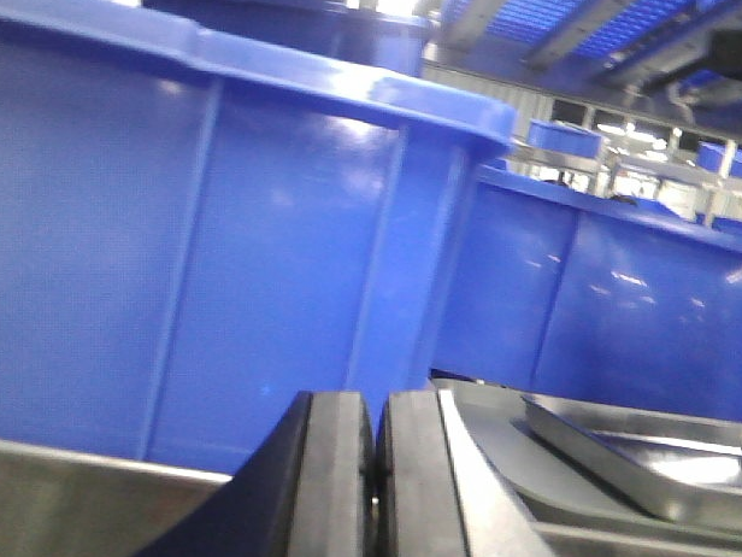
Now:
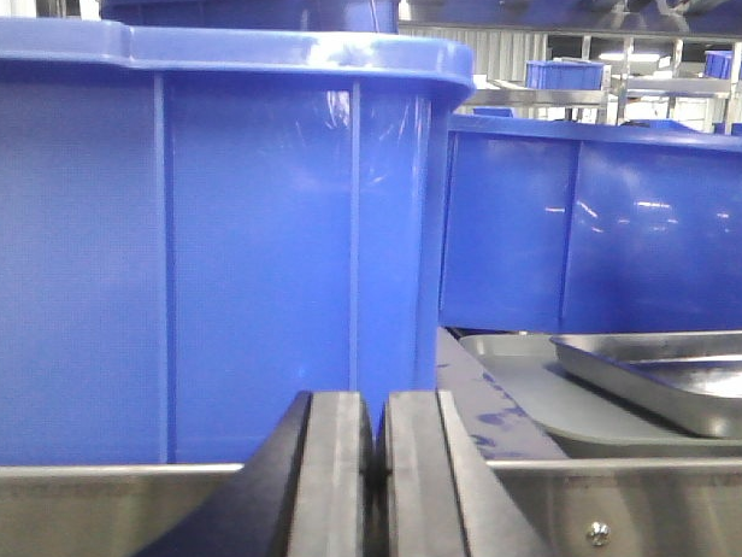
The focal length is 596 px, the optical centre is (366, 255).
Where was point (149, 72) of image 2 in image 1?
[211, 75]
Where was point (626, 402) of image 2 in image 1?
[586, 470]
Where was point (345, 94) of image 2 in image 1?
[391, 133]
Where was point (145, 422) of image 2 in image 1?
[129, 414]
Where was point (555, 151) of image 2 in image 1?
[555, 214]
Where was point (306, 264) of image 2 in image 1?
[320, 286]
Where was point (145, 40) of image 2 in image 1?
[214, 44]
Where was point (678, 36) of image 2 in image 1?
[679, 125]
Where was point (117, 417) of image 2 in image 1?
[102, 404]
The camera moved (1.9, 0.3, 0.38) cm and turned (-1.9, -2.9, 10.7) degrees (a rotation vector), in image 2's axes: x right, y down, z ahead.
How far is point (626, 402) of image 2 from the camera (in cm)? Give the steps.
Same point in image 1: (586, 470)
Lens distortion: small
Corrected for the turn = (586, 470) rotated by (1.9, 2.9, -10.7) degrees = (653, 405)
Parallax in x = 653 - 626 = 27 px
Pixels from centre = 653 - 366 = 287 px
Depth = (focal length · move right - pixels from centre · move ahead) / parallax = (596 · 1.9 - 287 · 0.38) / 27 = (1132.4 - 109.06) / 27 = 1023.34 / 27 = 37.9 cm
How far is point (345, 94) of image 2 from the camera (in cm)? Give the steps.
Same point in image 1: (391, 133)
Lens distortion: small
Corrected for the turn = (391, 133) rotated by (1.9, 2.9, -10.7) degrees = (396, 107)
Parallax in x = 396 - 345 = 51 px
Pixels from centre = 396 - 366 = 30 px
Depth = (focal length · move right - pixels from centre · move ahead) / parallax = (596 · 1.9 - 30 · 0.38) / 51 = (1132.4 - 11.4) / 51 = 1121 / 51 = 22.0 cm
